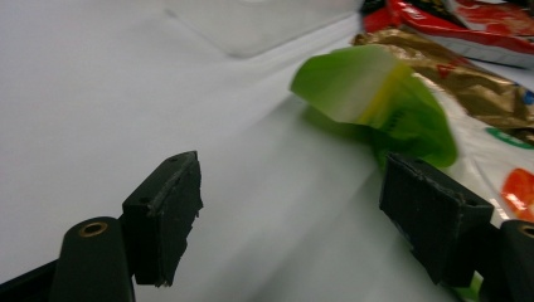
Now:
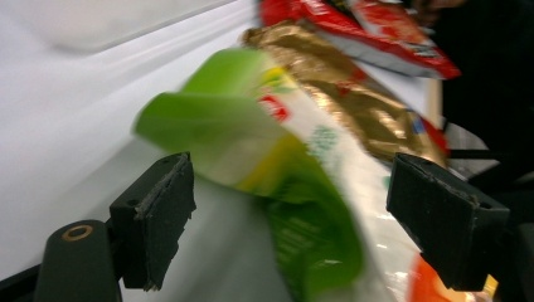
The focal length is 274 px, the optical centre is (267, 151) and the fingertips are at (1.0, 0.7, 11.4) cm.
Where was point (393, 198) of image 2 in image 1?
[470, 111]
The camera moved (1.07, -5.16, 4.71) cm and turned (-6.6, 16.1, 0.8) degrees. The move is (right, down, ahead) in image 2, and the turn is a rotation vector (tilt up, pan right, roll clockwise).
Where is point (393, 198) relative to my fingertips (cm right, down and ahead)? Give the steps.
In image 1: (470, 111)
Lens distortion: small
Corrected for the turn = (470, 111) rotated by (6.6, -16.1, -0.8) degrees = (371, 84)
Parallax in y = 84 − 198 = -114 px
Pixels from centre = 84 − 151 = -67 px
Depth = (focal length × move down − pixels from centre × move ahead) / parallax = (274 × (-5.16) − (-67) × 4.71) / (-114) = (-1413.84 − (-315.57)) / (-114) = -1098.27 / (-114) = 9.6 cm
Right of the camera = (x − centre x) × depth / focal length = (393 − 267) × 9.6 / 274 = 4.4 cm
Down from the camera = (y − centre y) × depth / focal length = (198 − 151) × 9.6 / 274 = 1.6 cm
Offset = (right, down, depth) − fingertips = (4.4, 1.6, 9.6) − (1.0, 0.7, 11.4) = (3.4, 0.9, -1.8) cm
Between the fingers? maybe
